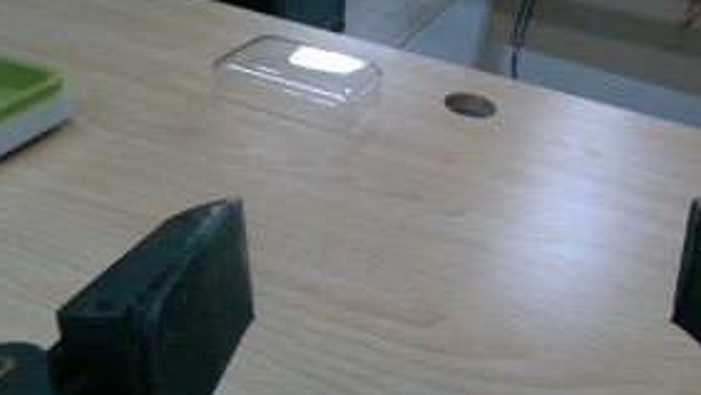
**In the real world, how long is the lid (cm)? Leave out the unit.**
13.2

**For this image, determine the depth of the lid. (in cm) Leave out the unit.**
44.2

